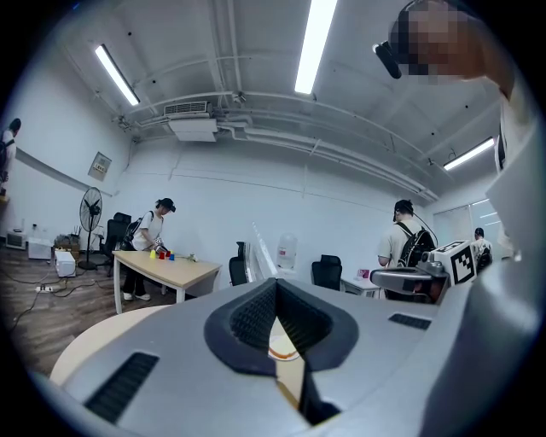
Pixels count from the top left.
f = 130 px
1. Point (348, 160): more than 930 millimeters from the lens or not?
Yes.
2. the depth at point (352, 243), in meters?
Looks like 2.047 meters.
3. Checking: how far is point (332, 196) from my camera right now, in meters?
2.181 meters or so.
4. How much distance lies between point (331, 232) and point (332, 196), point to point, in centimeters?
65.0 centimeters or so.
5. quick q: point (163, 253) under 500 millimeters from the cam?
No.
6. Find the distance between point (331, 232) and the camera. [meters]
Roughly 2.052 meters from the viewpoint.
